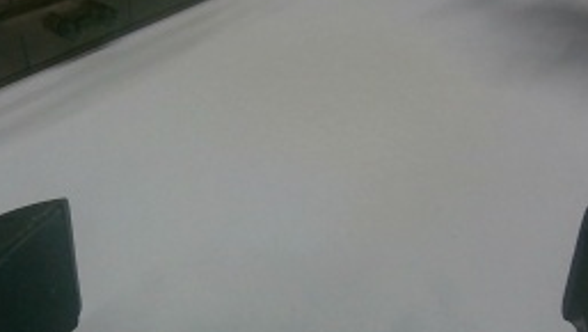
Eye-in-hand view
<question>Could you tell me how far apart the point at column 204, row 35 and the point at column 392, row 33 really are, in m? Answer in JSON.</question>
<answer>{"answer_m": 0.128}</answer>
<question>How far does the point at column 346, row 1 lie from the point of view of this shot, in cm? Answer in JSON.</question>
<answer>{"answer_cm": 38.1}</answer>
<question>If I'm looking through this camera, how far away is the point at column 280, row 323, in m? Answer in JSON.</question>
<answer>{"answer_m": 0.158}</answer>
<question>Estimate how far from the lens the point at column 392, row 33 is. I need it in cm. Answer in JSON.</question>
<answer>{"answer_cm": 34.7}</answer>
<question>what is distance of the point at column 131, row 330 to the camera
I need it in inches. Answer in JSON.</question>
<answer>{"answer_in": 5.9}</answer>
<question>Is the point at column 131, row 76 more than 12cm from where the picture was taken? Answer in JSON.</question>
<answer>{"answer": true}</answer>
